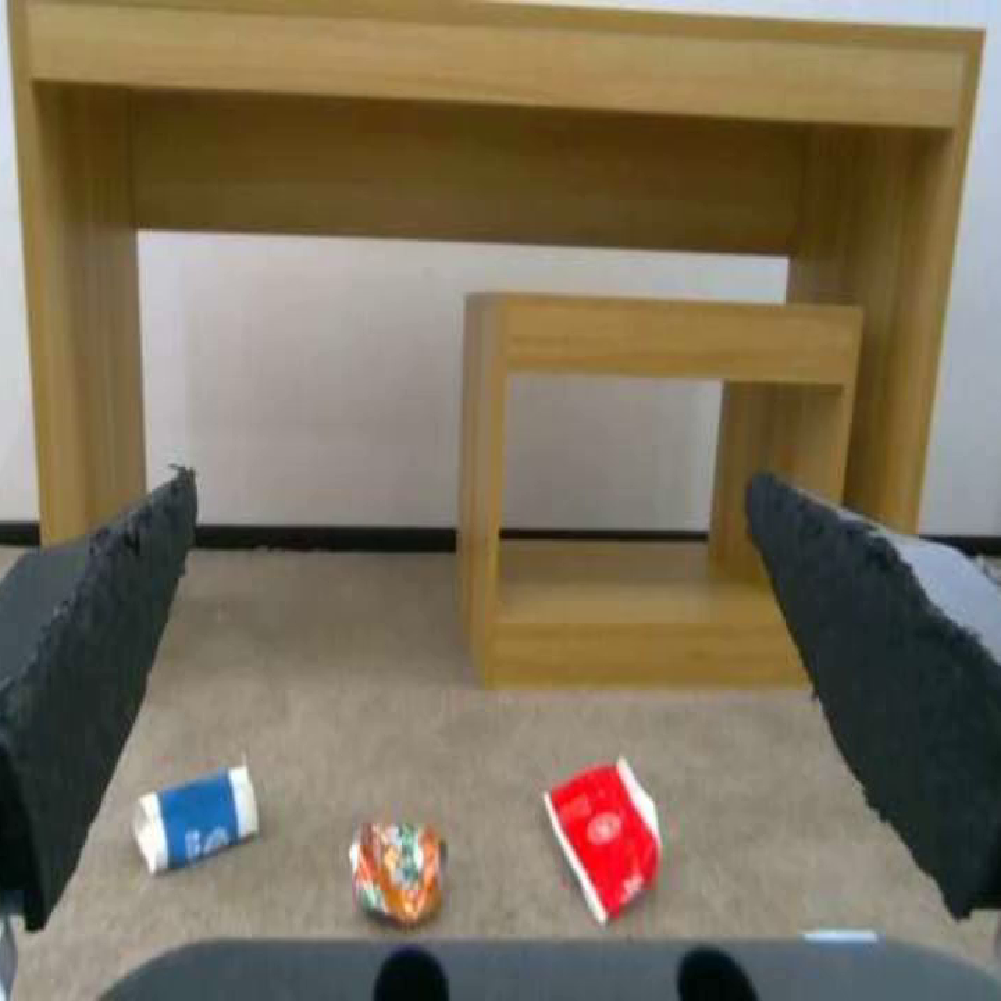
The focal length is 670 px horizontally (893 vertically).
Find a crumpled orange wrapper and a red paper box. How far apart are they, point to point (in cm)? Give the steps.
Crumpled orange wrapper: at (396, 872), depth ≈ 64.4 cm
Red paper box: at (605, 837), depth ≈ 69.2 cm
Offset in the image plane ≈ 21.6 cm
Depth offset = 69.2 − 64.4 = 4.8 cm
Distance = √(offset in the image plane² + depth offset²) = √(21.6² + 4.8²) = 22.1 cm
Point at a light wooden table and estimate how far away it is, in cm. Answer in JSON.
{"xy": [488, 98], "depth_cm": 88.6}
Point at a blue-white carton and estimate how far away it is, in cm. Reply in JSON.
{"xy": [196, 820], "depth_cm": 70.3}
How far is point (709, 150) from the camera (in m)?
1.20
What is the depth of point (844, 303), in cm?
111.1
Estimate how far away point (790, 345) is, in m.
0.98
